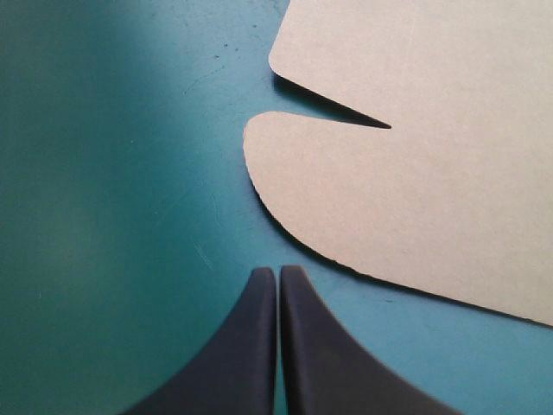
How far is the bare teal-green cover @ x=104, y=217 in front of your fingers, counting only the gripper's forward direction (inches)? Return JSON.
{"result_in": 6.1}

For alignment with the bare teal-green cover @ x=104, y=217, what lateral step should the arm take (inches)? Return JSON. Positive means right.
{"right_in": -4.3}

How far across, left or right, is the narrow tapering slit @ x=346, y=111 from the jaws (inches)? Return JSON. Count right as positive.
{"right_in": 2.0}

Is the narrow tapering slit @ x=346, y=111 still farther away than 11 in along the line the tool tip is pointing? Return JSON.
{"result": false}

